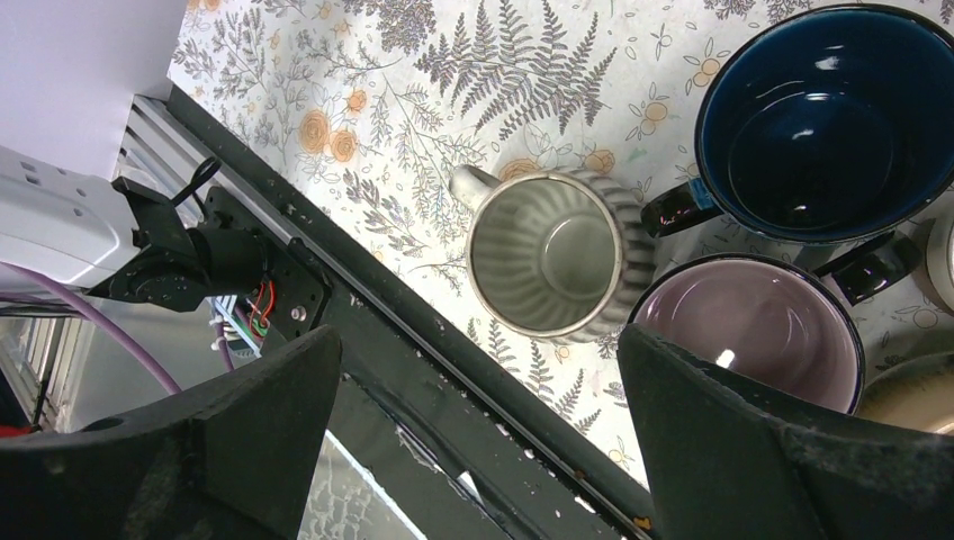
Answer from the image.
Input: I'd like to know the width of the ribbed grey-white mug.
Output: roughly 99 mm
Input: which is deeper the navy cup or the ribbed grey-white mug
Output: The ribbed grey-white mug is more distant.
Input: Say how far the ribbed grey-white mug seen at (x=561, y=264) is from the navy cup seen at (x=826, y=120).
Output: About 160 mm.
